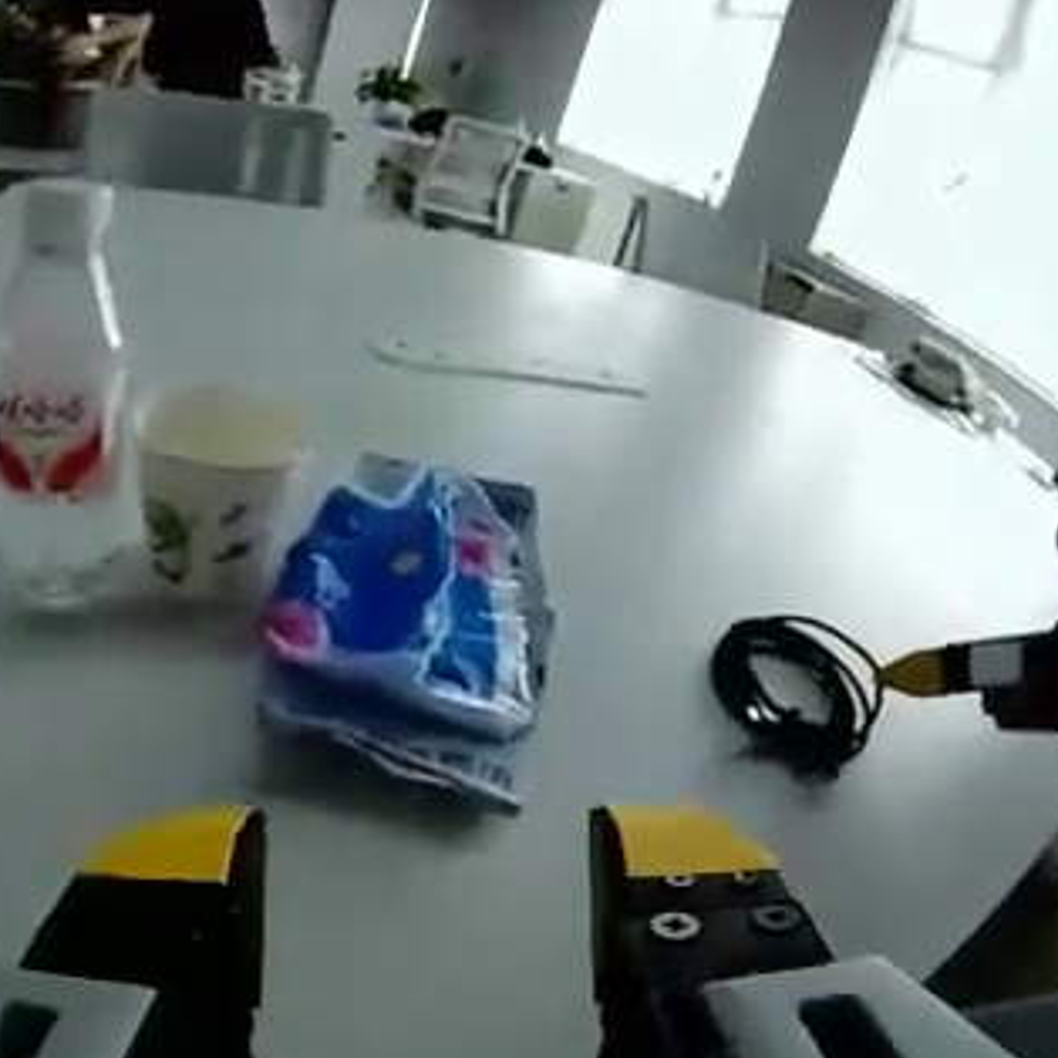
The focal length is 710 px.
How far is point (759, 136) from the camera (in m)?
2.91
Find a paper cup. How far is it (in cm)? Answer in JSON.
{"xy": [217, 426], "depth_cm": 29.8}
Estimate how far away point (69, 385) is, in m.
0.22
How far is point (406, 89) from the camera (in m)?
3.37
